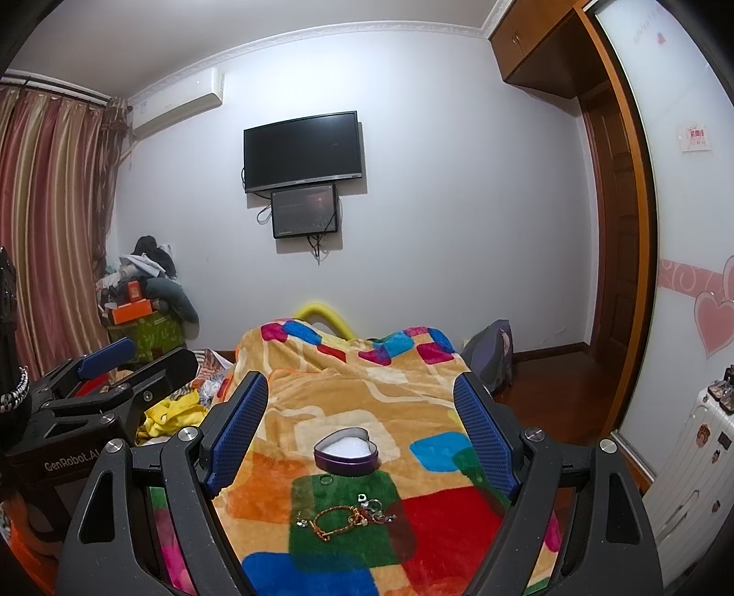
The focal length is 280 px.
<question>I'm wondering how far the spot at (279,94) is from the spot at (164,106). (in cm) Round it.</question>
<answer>They're about 92 centimetres apart.</answer>
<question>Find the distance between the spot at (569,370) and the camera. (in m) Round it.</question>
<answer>The depth is 1.56 metres.</answer>
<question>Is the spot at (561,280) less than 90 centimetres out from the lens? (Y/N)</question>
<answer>N</answer>
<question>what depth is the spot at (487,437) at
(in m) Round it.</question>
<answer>0.09 metres or so.</answer>
